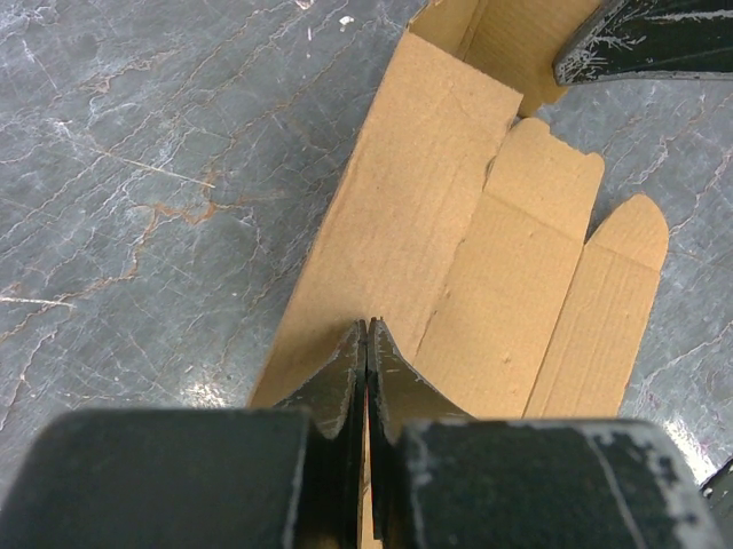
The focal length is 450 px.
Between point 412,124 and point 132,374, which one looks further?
point 132,374

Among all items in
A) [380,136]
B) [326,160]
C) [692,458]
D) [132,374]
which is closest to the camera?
[380,136]

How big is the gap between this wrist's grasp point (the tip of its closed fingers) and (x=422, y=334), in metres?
0.021

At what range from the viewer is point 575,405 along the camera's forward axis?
0.830ft

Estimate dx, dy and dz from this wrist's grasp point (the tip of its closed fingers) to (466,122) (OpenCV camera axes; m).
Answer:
(0.036, -0.075, 0.014)

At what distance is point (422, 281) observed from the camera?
0.520 ft

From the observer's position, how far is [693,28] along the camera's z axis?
156 millimetres

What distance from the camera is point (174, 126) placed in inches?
9.16

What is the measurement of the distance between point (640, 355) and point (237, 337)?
0.237m

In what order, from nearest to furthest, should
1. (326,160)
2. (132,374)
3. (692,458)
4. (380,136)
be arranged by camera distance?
1. (380,136)
2. (132,374)
3. (326,160)
4. (692,458)

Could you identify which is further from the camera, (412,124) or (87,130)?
(87,130)

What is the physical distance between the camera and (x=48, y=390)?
0.693 feet

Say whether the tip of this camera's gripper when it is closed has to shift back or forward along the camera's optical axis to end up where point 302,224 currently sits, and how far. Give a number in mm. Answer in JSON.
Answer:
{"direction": "forward", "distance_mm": 91}

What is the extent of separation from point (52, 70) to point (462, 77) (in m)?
0.206

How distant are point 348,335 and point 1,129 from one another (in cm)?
21.4

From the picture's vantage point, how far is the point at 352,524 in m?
0.069

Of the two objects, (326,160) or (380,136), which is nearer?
(380,136)

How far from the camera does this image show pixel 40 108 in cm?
22.2

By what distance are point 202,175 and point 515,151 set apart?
0.175 meters

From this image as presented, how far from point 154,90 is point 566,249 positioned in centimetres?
24.2

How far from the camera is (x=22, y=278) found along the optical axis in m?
0.213

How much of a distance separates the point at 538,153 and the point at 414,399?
8.75 inches

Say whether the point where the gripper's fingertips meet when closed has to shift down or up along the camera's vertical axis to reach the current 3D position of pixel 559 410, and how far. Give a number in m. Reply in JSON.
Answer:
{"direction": "down", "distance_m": 0.056}

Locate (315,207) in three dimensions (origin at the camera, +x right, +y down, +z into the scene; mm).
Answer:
(-31, -37, 243)

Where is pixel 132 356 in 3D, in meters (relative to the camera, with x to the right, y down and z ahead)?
(-0.119, 0.040, 0.219)

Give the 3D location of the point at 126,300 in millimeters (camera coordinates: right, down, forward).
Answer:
(-123, 12, 221)

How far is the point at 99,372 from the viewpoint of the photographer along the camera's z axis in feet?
0.709
